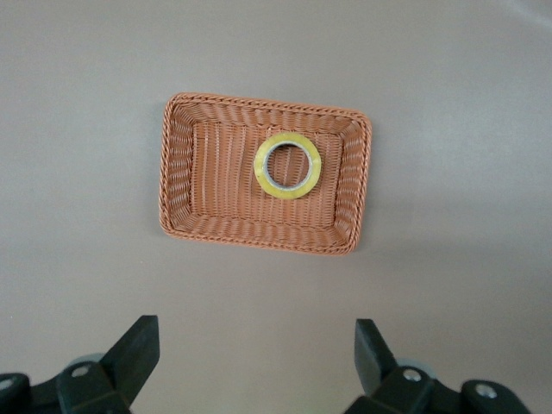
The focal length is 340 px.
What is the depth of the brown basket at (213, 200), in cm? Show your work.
Real size: about 34.4 cm
Edge pixels: (161, 163), (365, 184)
Apparent size = sqrt((365 - 161)^2 + (184 - 163)^2) = 205 px
Distance = focal length * real size / apparent size = 340 * 34.4 / 205 = 57.1 cm
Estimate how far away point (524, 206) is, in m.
0.616
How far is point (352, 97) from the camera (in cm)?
59.9
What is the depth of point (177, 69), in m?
0.600
